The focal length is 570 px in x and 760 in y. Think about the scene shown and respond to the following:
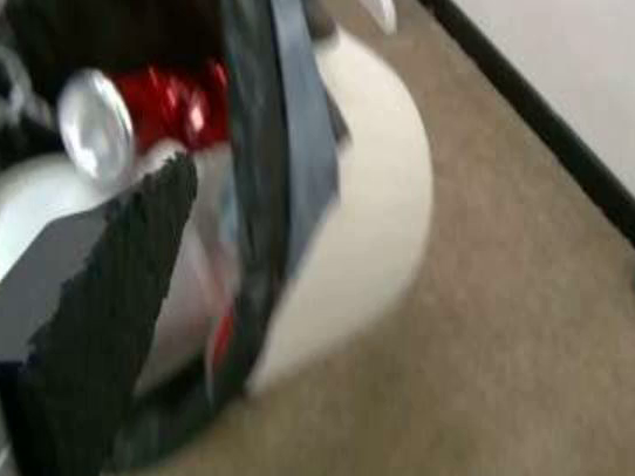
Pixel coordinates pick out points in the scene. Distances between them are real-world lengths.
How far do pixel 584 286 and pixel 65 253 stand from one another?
0.802 meters

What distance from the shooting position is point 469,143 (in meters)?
0.925

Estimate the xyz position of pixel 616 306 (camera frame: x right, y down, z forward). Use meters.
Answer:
(0.416, 0.073, 0.760)

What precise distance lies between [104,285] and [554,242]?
822 millimetres

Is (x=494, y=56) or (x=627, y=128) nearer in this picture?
(x=627, y=128)

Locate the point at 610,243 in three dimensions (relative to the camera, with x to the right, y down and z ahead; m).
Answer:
(0.441, 0.007, 0.818)

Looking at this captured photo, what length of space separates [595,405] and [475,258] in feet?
0.700

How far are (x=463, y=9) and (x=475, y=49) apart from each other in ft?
0.206

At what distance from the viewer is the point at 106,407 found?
0.092 m

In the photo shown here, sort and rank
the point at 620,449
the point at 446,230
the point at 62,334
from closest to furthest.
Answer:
the point at 62,334 → the point at 620,449 → the point at 446,230

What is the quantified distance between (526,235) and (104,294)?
2.662 ft

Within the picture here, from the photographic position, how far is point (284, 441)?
26.49 inches

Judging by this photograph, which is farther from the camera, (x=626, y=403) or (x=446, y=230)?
(x=446, y=230)

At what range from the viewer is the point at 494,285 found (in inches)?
30.71

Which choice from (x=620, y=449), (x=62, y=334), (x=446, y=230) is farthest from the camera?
(x=446, y=230)

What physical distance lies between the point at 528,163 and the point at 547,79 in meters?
0.107

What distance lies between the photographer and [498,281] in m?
0.782

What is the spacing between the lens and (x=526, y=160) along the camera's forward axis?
903 mm

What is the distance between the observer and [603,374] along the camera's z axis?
709 mm

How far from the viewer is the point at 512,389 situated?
2.295 ft

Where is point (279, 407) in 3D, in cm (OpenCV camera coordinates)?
(-4.1, 14.7, 69.4)

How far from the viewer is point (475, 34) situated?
1004mm

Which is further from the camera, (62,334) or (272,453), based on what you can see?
(272,453)
